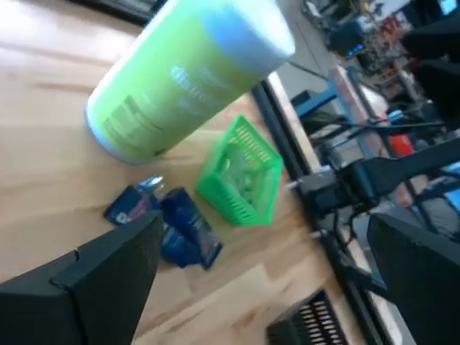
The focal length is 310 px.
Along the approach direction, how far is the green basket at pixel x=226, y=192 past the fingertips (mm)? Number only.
277

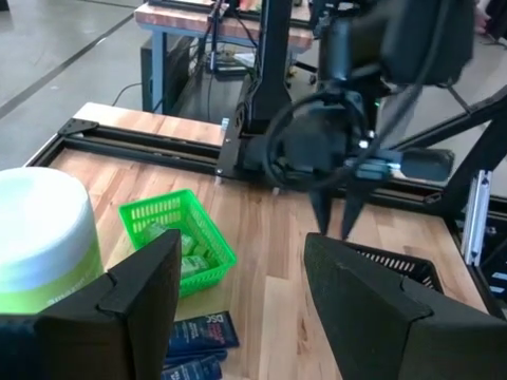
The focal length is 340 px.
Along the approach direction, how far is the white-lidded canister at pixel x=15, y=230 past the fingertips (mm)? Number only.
119

